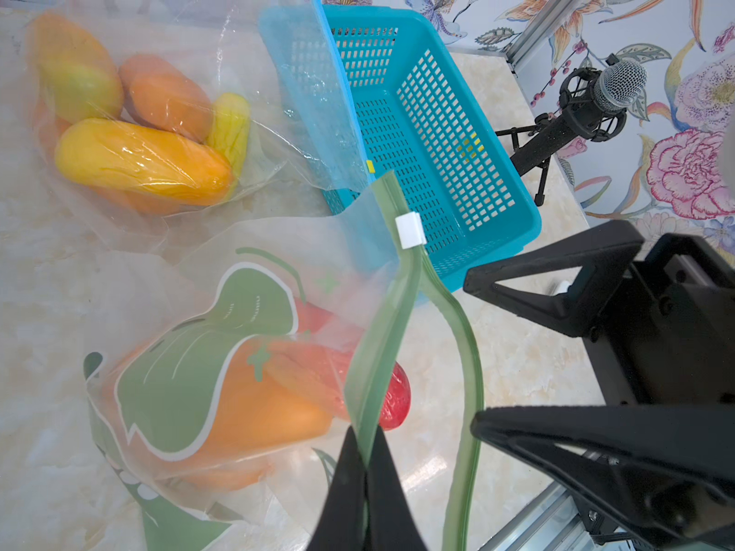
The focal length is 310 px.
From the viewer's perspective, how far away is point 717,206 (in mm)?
533

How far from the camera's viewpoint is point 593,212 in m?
0.70

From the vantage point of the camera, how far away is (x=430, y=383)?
39.9 cm

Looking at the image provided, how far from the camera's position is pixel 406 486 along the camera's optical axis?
35.2cm

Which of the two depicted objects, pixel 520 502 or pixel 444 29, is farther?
pixel 444 29

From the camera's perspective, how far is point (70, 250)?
0.961 ft

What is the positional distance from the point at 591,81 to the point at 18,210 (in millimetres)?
651

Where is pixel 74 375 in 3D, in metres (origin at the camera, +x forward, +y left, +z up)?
(0.270, 0.256, -0.082)

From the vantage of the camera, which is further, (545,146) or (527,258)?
(545,146)

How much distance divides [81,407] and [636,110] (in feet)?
3.05

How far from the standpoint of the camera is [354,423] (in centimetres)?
9.1

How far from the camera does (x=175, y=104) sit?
0.24 metres

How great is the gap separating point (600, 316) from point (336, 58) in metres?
0.33

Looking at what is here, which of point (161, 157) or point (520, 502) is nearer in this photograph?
point (161, 157)

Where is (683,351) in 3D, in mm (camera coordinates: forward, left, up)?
(120, -121, -27)

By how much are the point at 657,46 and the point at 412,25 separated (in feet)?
1.57

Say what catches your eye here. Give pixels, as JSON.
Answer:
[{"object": "red-orange mango", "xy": [391, 397]}, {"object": "white slider", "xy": [408, 231]}]

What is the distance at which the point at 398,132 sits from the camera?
0.49 m
